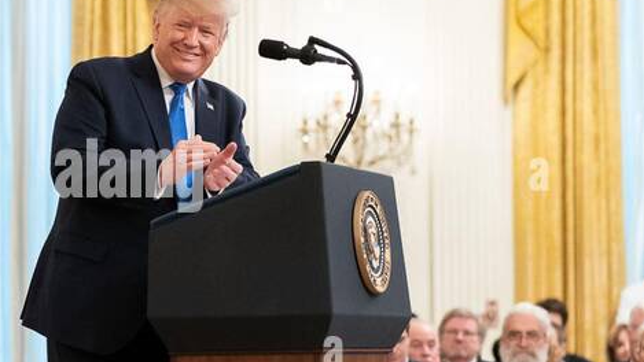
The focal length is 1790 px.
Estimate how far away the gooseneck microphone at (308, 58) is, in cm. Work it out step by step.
Edges: (262, 38), (338, 159)
Actual size across the view ≈ 33.5 cm
Apparent size = sqrt((338 - 262)^2 + (159 - 38)^2) = 143 px
Distance from the camera = focal length * actual size / apparent size = 1790 * 33.5 / 143 = 419.3 cm
